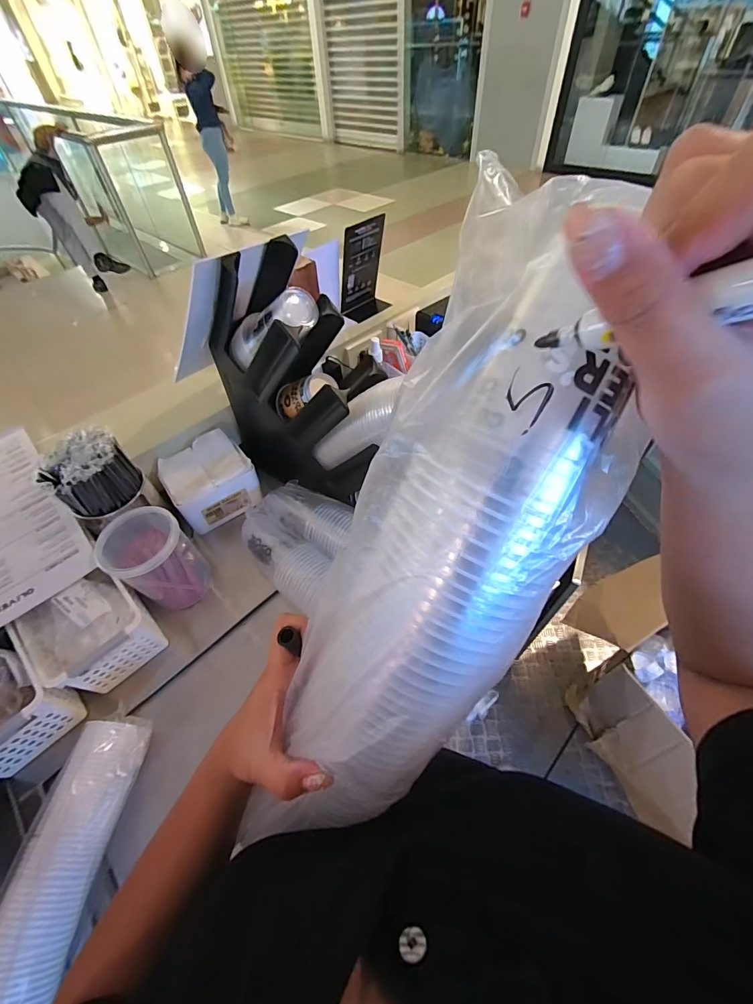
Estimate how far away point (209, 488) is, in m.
0.726
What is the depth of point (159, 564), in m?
0.608
